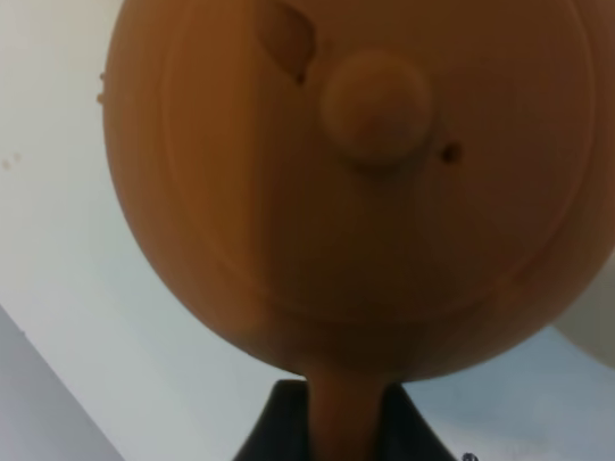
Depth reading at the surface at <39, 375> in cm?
Approx. 37.9 centimeters

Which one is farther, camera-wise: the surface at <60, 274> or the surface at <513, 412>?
The surface at <60, 274>

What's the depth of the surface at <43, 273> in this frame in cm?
Approx. 34.5 centimeters

